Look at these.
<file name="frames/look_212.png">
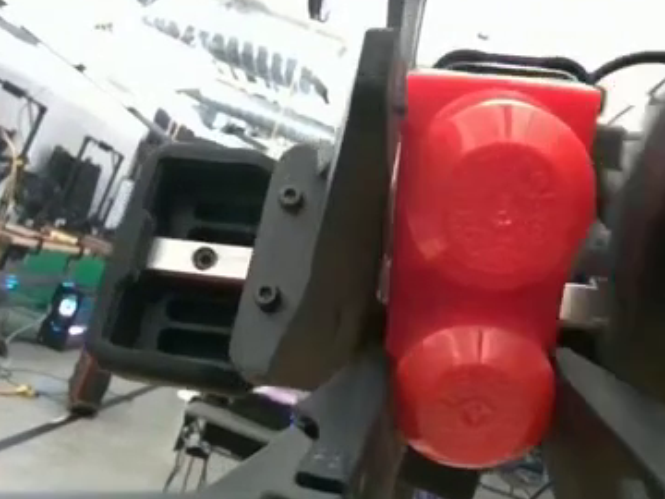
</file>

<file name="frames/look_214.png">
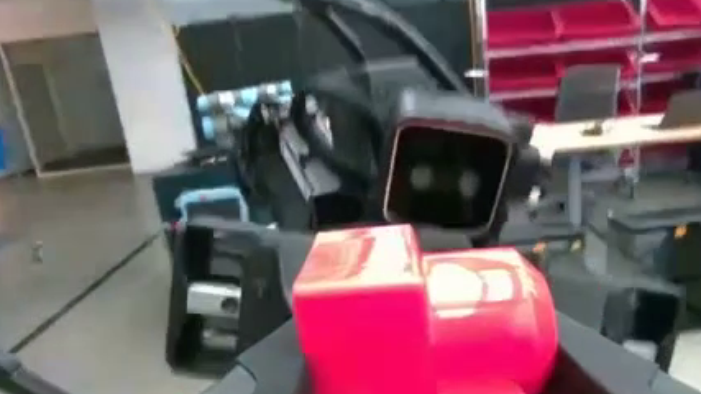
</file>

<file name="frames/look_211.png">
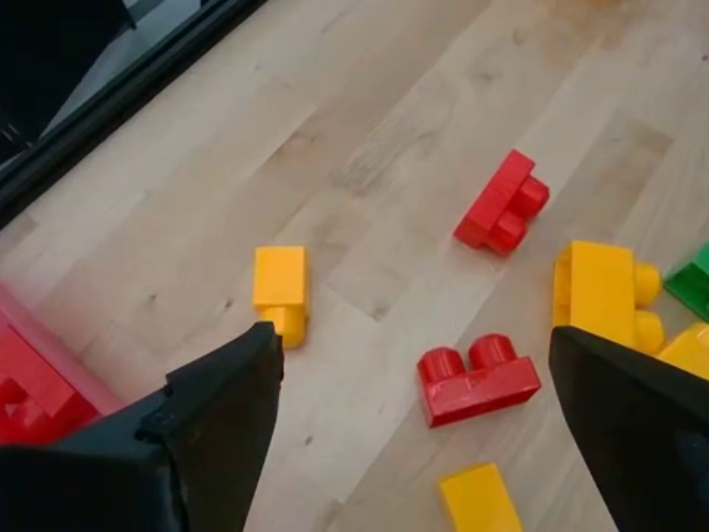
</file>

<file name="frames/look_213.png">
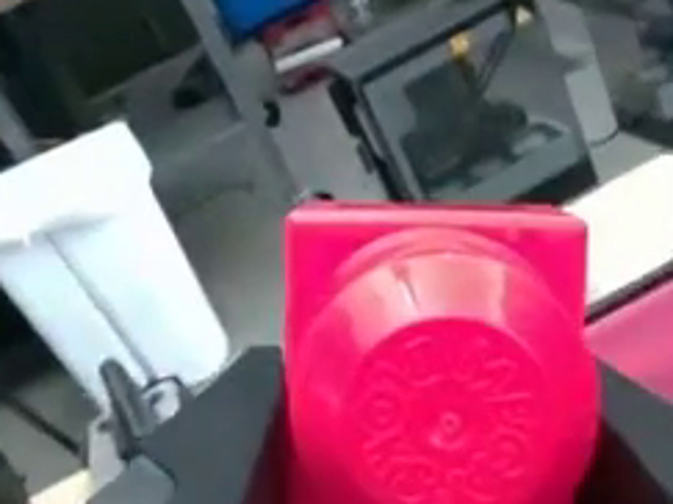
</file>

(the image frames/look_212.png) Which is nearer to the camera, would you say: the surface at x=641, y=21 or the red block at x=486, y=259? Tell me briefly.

The red block at x=486, y=259 is the nearer one.

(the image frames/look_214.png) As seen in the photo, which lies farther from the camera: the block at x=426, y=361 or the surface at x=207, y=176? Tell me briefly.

The surface at x=207, y=176 is further away.

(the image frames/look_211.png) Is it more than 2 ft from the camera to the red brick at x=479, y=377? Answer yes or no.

No.

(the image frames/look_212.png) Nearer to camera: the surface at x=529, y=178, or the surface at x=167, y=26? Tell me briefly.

The surface at x=529, y=178 is closest.

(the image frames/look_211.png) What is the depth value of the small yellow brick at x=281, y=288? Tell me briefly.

The depth is 1 ft.

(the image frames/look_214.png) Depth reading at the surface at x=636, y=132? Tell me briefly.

9 ft, roughly.

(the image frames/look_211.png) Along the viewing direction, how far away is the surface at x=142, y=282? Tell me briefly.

1 ft from the camera.

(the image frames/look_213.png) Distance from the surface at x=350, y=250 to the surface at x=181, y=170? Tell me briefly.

It's about 11 ft.

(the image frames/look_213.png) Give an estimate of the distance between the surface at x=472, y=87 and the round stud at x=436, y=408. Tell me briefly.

About 7 ft.

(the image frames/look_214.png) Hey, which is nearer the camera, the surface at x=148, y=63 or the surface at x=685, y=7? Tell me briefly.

I'd say the surface at x=685, y=7.

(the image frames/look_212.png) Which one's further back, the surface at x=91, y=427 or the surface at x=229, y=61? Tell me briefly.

I think the surface at x=229, y=61.

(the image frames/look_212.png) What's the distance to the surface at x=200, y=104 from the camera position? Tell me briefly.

It's about 17 ft away.

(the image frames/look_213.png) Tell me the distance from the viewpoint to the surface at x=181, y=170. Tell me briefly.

11 ft from the camera.

